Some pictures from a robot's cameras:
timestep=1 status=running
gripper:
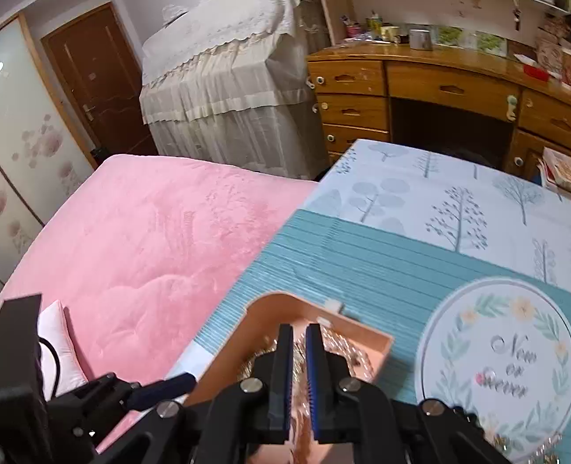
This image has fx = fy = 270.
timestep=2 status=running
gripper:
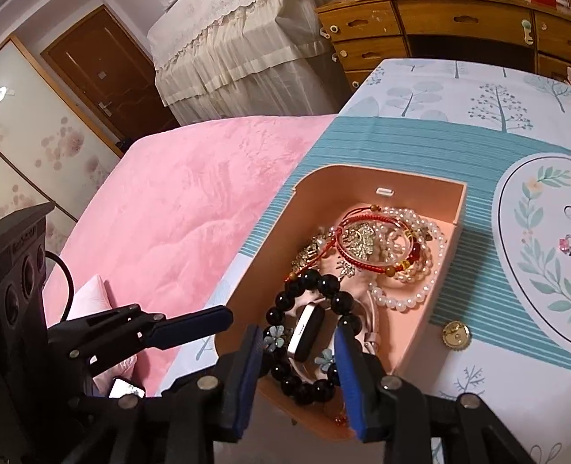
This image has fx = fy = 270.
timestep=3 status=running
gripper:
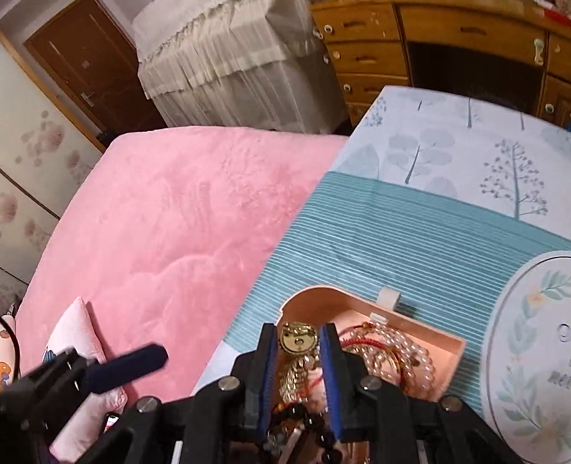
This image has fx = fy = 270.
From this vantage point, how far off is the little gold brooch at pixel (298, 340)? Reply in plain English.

That's 120 mm.

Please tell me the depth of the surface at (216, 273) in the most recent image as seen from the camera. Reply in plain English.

Looks like 481 mm.

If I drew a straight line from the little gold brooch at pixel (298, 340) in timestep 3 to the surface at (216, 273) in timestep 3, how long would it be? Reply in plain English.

Close to 385 mm.

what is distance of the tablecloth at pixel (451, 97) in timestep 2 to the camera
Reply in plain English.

275 mm.

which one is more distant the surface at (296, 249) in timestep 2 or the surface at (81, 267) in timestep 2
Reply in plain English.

Farther: the surface at (81, 267) in timestep 2

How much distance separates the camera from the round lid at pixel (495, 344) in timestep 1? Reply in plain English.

The round lid at pixel (495, 344) in timestep 1 sits about 185 mm away.

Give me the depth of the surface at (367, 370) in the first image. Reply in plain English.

Approximately 209 mm.

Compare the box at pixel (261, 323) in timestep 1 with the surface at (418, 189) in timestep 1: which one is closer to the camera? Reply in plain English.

It's the box at pixel (261, 323) in timestep 1.

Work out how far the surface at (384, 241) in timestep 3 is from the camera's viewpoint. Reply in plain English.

Approximately 245 mm.

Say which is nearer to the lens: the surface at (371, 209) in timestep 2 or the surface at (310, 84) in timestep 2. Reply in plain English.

Looks like the surface at (371, 209) in timestep 2.

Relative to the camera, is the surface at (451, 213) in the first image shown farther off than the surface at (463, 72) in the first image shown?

Nope

